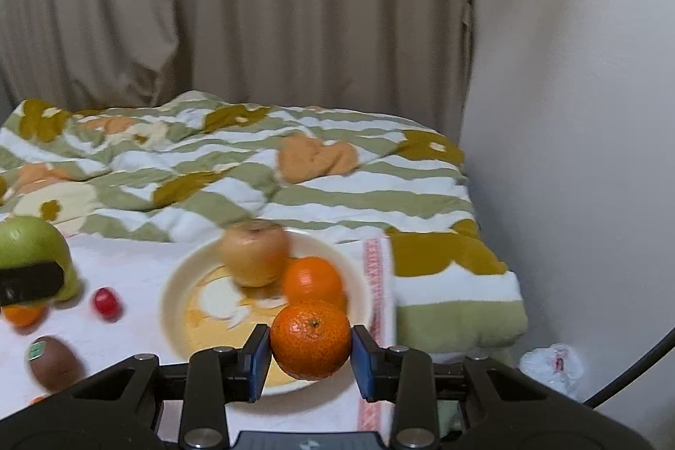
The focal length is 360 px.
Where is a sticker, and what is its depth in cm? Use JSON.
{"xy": [37, 351], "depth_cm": 25.4}
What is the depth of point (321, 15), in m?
1.13
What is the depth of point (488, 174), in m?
1.01
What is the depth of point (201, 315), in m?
0.34
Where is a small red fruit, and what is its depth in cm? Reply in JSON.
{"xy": [107, 302], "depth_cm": 33.2}
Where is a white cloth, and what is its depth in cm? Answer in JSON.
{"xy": [133, 260], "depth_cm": 41.0}
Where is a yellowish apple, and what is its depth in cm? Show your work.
Location: (255, 252)
Endpoints: (222, 262), (290, 245)
Apparent size = √((290 - 222)² + (262 - 245)²) = 70 px
Real size ≈ 6.9 cm
Depth = focal length · real size / apparent size = 360 · 6.9 / 70 = 35.5 cm
